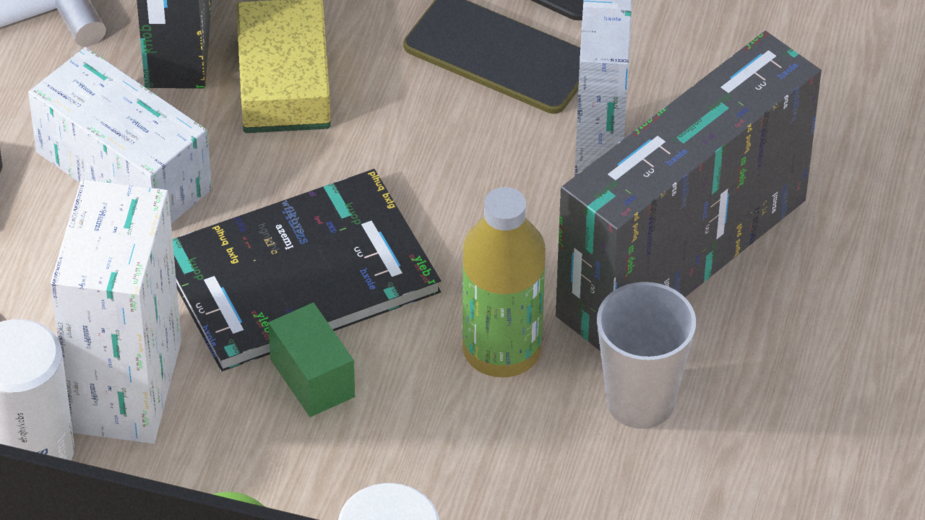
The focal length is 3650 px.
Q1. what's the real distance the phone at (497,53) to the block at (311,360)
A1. 37 centimeters

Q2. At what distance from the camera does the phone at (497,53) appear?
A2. 293 centimeters

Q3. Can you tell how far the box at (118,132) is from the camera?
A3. 279 centimeters

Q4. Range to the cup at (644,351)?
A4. 271 centimeters

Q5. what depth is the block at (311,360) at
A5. 269 centimeters

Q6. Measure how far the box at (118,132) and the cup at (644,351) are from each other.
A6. 44 centimeters

